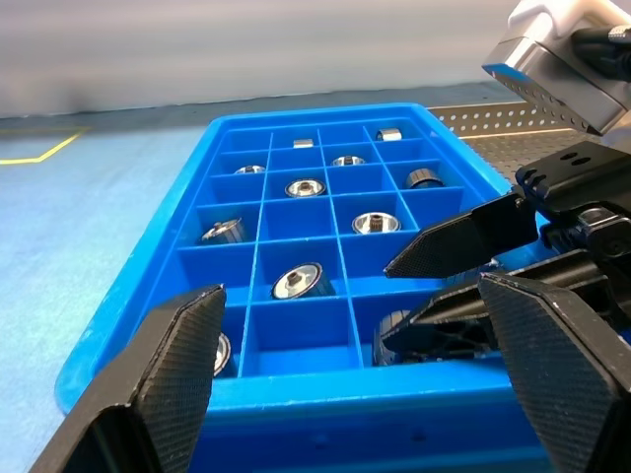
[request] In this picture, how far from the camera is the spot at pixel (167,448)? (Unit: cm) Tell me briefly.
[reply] I'd say 6.7 centimetres.
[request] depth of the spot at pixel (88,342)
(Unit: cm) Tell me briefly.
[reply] Roughly 15.7 centimetres.
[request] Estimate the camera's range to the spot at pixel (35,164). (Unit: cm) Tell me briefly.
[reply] About 53.2 centimetres from the camera.
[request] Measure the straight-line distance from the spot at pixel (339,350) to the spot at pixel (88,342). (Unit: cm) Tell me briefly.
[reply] It comes to 12.7 centimetres.
